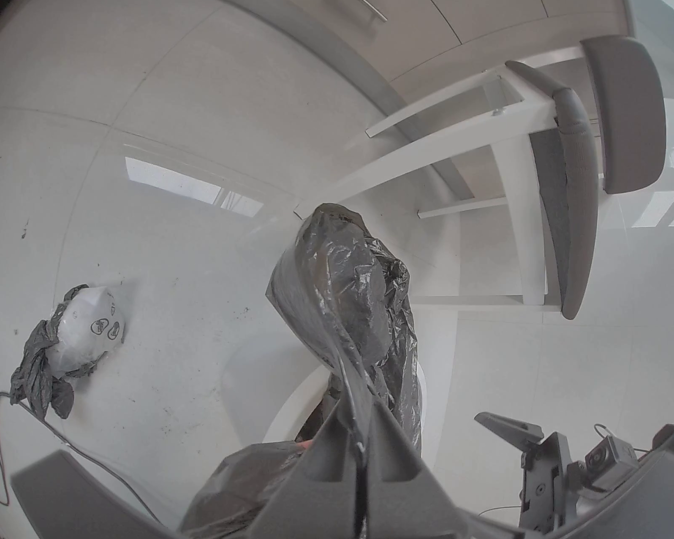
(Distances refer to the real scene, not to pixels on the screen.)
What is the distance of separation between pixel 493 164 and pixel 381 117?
47.5 centimetres

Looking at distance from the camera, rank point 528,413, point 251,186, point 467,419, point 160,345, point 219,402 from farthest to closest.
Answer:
point 467,419 > point 528,413 > point 251,186 > point 219,402 > point 160,345

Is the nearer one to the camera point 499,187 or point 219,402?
point 219,402

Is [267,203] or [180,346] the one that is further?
[267,203]

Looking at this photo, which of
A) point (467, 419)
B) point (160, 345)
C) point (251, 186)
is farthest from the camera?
point (467, 419)

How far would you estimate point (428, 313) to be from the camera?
75.1cm

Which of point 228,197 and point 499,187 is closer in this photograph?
point 228,197

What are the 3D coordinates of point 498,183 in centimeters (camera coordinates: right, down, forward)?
(69.4, -39.1, 77.1)

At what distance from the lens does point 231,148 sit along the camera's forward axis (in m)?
0.345

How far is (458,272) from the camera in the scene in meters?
0.981

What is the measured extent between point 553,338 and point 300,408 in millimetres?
1017

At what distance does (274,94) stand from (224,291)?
42.2cm

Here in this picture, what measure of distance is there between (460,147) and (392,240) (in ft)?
1.460

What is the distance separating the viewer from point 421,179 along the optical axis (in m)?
0.781

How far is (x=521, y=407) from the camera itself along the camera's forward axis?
0.609 m

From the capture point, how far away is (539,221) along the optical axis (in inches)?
7.64

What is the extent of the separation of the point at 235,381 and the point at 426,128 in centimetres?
86.7

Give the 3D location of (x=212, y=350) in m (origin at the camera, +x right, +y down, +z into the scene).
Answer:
(-0.200, 0.125, 0.308)

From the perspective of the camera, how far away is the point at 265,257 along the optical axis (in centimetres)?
38.1

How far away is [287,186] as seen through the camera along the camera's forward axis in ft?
1.369

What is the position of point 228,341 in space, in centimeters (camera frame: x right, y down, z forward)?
(-17.8, 11.4, 32.7)

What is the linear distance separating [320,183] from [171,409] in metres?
0.504

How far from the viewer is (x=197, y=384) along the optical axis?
28.5cm
